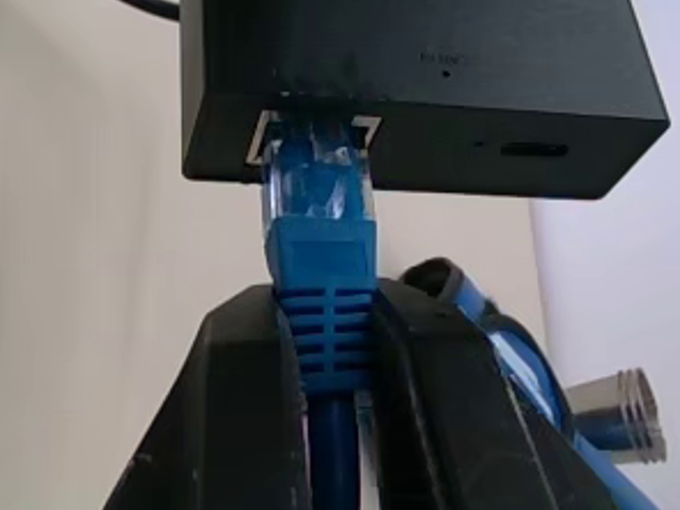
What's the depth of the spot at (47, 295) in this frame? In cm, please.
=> 25.9 centimeters.
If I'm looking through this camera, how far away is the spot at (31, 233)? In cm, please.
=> 26.0 centimeters.
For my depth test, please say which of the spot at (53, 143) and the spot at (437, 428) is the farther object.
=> The spot at (53, 143).
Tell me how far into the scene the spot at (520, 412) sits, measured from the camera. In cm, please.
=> 7.4 centimeters.
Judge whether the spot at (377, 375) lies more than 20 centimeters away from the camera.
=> No.
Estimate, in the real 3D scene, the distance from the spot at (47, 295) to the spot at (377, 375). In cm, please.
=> 19.3 centimeters.
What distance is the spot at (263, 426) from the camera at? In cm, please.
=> 7.0 centimeters.
